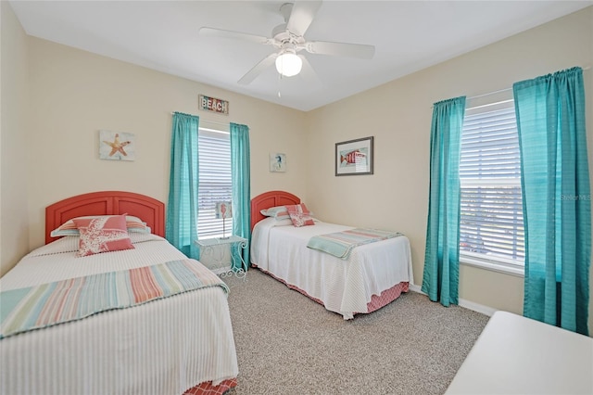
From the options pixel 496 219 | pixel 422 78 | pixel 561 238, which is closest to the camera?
pixel 561 238

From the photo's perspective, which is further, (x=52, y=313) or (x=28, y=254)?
(x=28, y=254)

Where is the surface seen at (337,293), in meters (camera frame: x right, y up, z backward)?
(0.41, -0.96, -2.43)

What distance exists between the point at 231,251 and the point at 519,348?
3270 millimetres

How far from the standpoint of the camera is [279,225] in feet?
12.0

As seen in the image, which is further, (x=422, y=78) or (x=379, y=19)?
(x=422, y=78)

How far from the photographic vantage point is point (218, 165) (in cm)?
361

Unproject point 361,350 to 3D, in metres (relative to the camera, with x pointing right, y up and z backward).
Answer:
(0.52, -1.21, -1.93)

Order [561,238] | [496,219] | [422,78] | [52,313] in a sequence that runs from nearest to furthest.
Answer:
1. [52,313]
2. [561,238]
3. [496,219]
4. [422,78]

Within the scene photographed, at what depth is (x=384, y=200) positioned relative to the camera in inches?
132

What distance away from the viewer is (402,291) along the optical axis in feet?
9.70

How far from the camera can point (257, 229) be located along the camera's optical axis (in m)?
3.80

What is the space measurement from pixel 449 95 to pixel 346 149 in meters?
1.52

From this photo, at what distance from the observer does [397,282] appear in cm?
275

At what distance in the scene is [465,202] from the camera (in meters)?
2.64

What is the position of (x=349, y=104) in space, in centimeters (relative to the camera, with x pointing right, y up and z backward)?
(84, 147, -382)

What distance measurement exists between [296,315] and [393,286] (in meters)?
1.16

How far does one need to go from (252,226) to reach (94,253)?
6.83ft

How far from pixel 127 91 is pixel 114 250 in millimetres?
1895

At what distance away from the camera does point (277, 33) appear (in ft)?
5.99

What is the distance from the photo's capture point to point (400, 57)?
2721 mm

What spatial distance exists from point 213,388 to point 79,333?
2.62 ft
